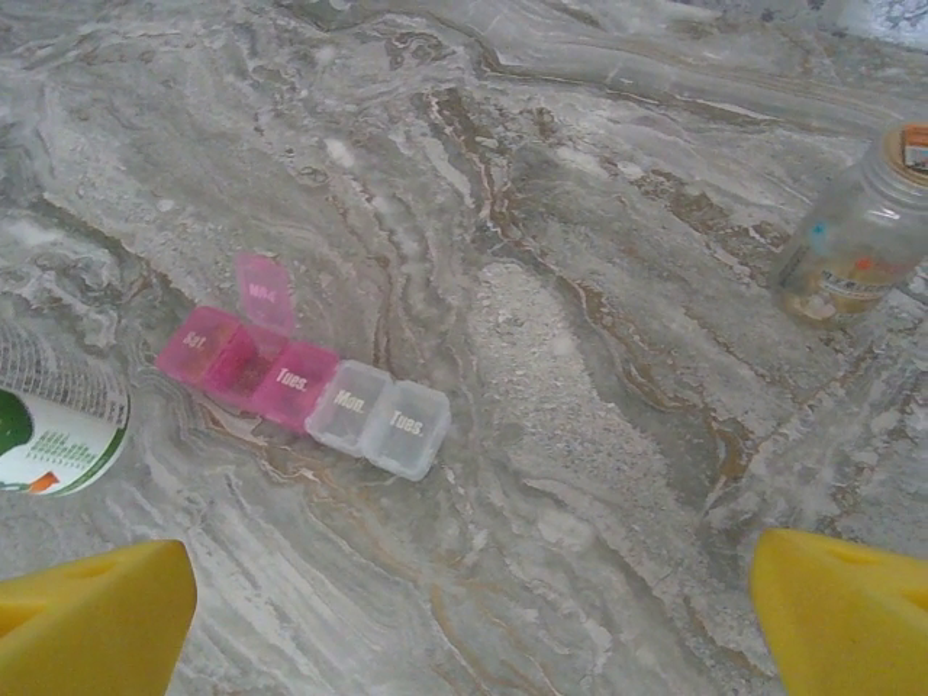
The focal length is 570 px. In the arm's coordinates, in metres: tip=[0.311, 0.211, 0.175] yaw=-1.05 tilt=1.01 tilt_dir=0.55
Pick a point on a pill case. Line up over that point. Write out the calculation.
Pill case: at (308, 383)
Going straight down, the gripper lands at: (490, 647)
Offset right in the picture ≈ -0.081 m
Offset up in the picture ≈ 0.109 m
Picture right, in the arm's axes = (cos(yaw), sin(yaw)) = (cos(-1.05), sin(-1.05)) = (0.498, -0.867)
Picture up, in the arm's axes = (-sin(yaw), cos(yaw)) = (0.867, 0.498)
Move = offset right * picture right + offset up * picture up = -0.081 * (0.498, -0.867) + 0.109 * (0.867, 0.498) = (0.054, 0.125) m
New position = tip + move = (0.311, 0.211) + (0.054, 0.125) = (0.365, 0.336) m
Length of the move = sqrt(0.054^2 + 0.125^2) = 0.136 m
Lined up before moving (within 0.02 m)? 0.136 >= 0.02, so no
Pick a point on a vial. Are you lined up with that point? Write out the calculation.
Vial: at (859, 232)
Going straight down, the gripper lands at: (490, 647)
Offset right in the picture ≈ 0.163 m
Offset up in the picture ≈ 0.148 m
Picture right, in the arm's axes = (cos(yaw), sin(yaw)) = (cos(-1.05), sin(-1.05)) = (0.498, -0.867)
Picture up, in the arm's axes = (-sin(yaw), cos(yaw)) = (0.867, 0.498)
Move = offset right * picture right + offset up * picture up = 0.163 * (0.498, -0.867) + 0.148 * (0.867, 0.498) = (0.209, -0.068) m
New position = tip + move = (0.311, 0.211) + (0.209, -0.068) = (0.520, 0.143) m
Length of the move = sqrt(0.209^2 + (-0.068)^2) = 0.220 m
Lined up (within 0.02 m)? 0.220 >= 0.02, so no
